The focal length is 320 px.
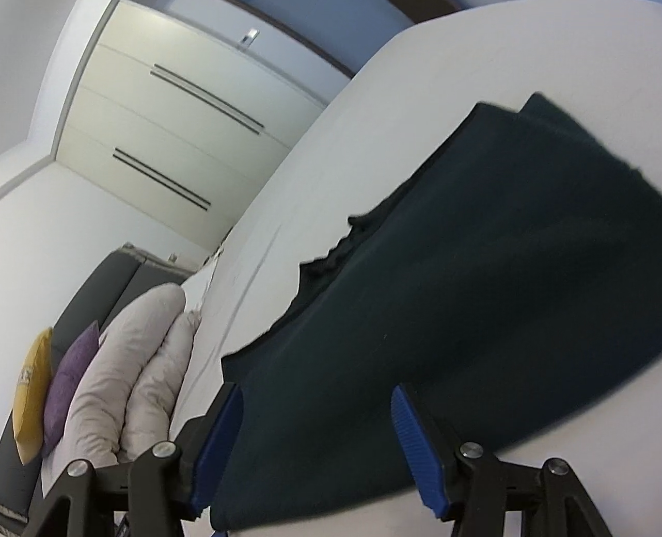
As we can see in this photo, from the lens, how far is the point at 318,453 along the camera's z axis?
0.22 meters

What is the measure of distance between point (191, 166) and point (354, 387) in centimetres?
253.9

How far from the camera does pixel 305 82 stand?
234.5cm

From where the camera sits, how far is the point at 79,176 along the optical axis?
2.15 metres

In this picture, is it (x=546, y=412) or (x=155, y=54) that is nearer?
(x=546, y=412)

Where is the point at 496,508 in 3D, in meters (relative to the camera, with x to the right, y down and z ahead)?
(0.039, 0.052, 0.049)

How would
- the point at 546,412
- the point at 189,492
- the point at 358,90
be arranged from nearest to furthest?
the point at 189,492
the point at 546,412
the point at 358,90

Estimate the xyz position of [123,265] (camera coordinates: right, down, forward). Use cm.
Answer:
(-140.3, -5.8, 184.5)

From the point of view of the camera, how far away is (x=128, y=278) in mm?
1783

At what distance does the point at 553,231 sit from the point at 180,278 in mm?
2225

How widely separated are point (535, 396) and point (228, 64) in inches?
97.23

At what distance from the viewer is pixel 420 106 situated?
458 mm

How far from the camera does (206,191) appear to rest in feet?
8.02

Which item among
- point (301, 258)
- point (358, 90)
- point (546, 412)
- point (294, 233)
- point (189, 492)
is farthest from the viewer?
point (358, 90)

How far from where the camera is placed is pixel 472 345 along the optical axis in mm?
162

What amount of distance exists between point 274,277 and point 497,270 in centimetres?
48.1

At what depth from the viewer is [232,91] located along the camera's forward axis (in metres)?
2.00

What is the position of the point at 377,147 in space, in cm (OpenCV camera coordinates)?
(8.0, -20.7, 51.2)

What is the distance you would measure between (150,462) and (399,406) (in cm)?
8.4

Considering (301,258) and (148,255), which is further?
(148,255)

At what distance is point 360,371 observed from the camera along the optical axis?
22.2 centimetres

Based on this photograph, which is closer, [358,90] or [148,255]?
[358,90]

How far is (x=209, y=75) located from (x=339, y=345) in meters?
2.38
